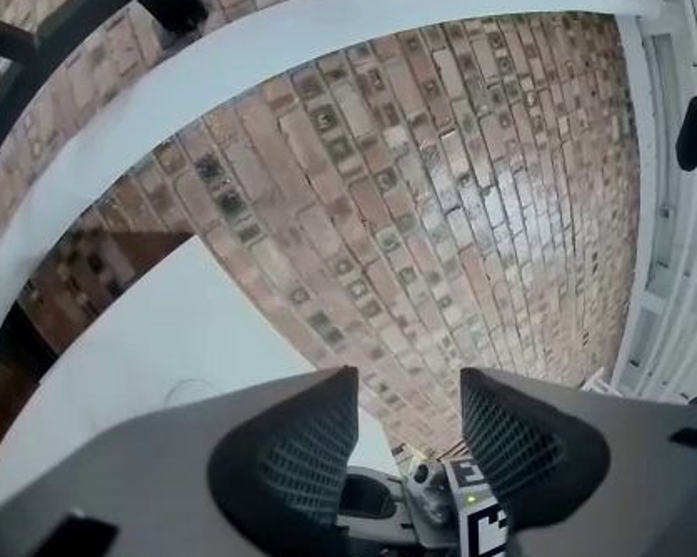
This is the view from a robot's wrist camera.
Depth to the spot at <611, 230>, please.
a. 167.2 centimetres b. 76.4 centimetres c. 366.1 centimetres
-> b
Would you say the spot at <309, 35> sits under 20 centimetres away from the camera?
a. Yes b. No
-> b
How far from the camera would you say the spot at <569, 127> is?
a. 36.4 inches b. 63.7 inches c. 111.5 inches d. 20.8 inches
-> d
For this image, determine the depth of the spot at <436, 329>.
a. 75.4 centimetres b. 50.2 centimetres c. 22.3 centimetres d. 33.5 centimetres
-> a
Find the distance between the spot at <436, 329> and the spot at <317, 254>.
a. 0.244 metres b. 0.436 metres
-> b
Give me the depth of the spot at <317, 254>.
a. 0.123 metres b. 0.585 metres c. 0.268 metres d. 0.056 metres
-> b
